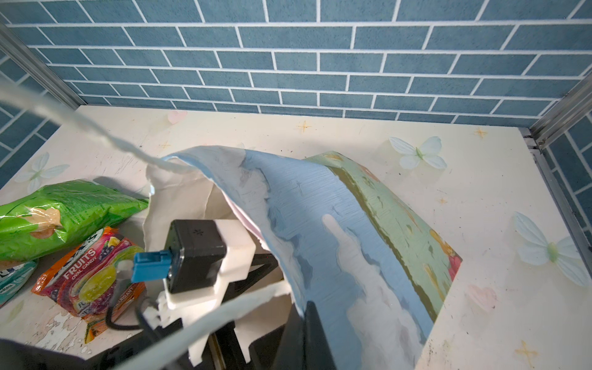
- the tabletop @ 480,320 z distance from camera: 11 in.
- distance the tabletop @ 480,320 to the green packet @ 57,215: 24 in.
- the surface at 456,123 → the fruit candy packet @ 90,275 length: 28 in.
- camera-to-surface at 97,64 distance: 19 in.
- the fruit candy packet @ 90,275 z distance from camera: 11 in.
